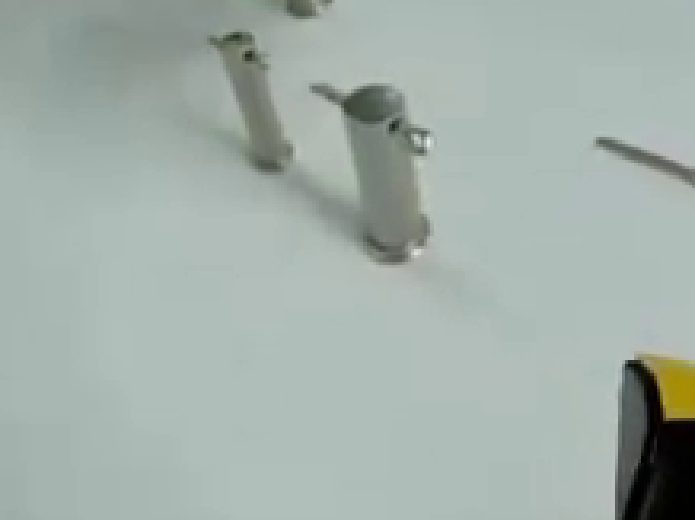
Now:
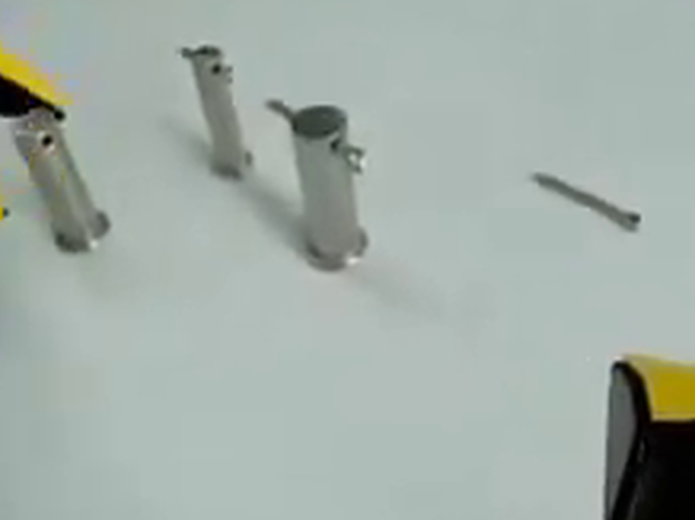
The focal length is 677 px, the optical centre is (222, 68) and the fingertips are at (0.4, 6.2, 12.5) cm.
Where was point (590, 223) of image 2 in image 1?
[660, 187]
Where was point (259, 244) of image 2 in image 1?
[311, 237]
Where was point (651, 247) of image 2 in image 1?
out of view
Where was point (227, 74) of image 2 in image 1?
[262, 61]
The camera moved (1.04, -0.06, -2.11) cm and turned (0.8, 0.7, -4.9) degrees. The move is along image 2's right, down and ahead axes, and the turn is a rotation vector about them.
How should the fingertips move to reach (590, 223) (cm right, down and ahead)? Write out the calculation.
In image 1: (660, 187)
Lens distortion: too large to triangulate
Estimated depth ≈ 23.6 cm
Right of the camera ≈ 14.6 cm
Down from the camera ≈ 6.2 cm
From the fingertips = (right, down, depth) − fingertips = (14.6, 6.2, 23.6) − (0.4, 6.2, 12.5) = (14.2, 0.0, 11.1) cm
Would closing now pinch that exact spot? no
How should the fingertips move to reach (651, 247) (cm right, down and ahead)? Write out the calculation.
In image 1: out of view, so can't triangulate
Estimated depth ≈ 21.7 cm
Right of the camera ≈ 16.6 cm
Down from the camera ≈ 6.9 cm
From the fingertips = (right, down, depth) − fingertips = (16.6, 6.9, 21.7) − (0.4, 6.2, 12.5) = (16.2, 0.7, 9.2) cm
Would closing now pinch that exact spot? no
